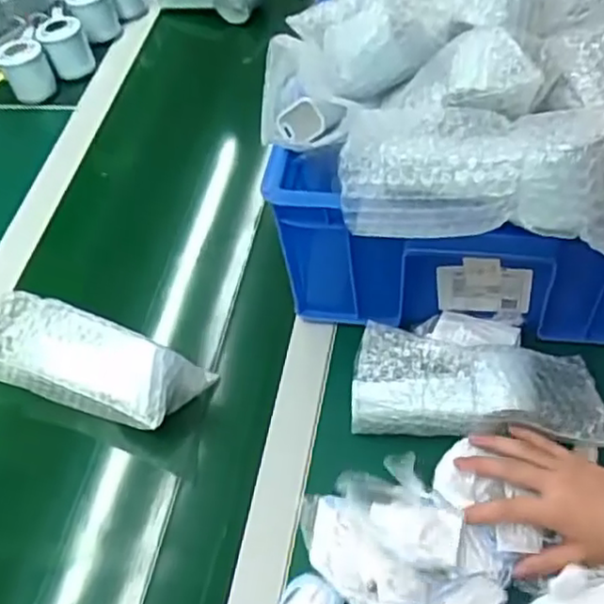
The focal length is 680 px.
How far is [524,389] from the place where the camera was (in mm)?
515

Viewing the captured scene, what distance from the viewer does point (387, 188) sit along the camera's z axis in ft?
1.513

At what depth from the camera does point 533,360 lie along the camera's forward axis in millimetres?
538

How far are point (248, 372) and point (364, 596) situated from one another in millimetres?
230

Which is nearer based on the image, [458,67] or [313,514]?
[458,67]

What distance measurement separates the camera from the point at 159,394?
57.0 cm

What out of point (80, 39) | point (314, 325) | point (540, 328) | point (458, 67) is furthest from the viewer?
point (80, 39)

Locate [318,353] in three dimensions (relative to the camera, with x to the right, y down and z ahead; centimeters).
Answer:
(1.7, 5.1, 64.9)

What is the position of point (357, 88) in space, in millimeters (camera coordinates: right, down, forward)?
(45, -166, 550)

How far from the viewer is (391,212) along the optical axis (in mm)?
467

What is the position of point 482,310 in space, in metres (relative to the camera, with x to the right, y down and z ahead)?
(0.165, 0.009, 0.606)

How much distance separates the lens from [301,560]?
51.0cm

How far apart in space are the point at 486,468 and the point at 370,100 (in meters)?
0.307

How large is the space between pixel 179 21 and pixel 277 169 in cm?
60.4

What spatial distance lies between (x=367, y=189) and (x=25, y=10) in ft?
2.550

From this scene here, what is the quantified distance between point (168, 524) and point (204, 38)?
75.3 cm

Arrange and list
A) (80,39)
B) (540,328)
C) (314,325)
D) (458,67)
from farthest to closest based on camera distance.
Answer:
(80,39) > (314,325) > (540,328) > (458,67)

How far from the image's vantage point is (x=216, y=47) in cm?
106.1

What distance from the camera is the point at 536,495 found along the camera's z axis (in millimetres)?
475

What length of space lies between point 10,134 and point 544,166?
0.718 m

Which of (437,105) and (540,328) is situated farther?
(540,328)

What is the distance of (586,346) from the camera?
59.5cm
